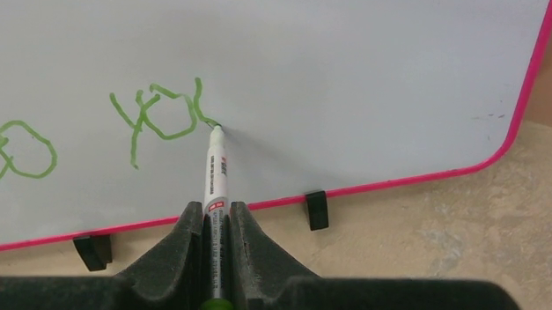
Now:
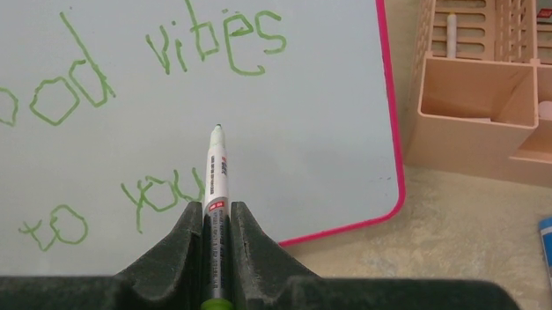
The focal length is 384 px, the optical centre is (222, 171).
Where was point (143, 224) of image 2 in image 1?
[140, 155]
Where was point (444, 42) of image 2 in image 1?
out of view
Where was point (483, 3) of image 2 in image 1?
out of view
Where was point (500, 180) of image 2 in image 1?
out of view
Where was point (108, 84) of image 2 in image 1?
out of view
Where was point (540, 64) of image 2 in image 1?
out of view
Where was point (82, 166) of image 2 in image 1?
[47, 65]
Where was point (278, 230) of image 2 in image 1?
[327, 186]
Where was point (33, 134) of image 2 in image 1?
out of view
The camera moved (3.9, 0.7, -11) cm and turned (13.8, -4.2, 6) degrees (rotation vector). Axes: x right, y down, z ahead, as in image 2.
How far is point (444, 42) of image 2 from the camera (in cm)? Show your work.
Same point in image 1: out of view, so can't triangulate
Depth ≈ 44.1 cm
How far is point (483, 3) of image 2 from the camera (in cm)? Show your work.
Same point in image 1: out of view, so can't triangulate
Depth ≈ 45.7 cm
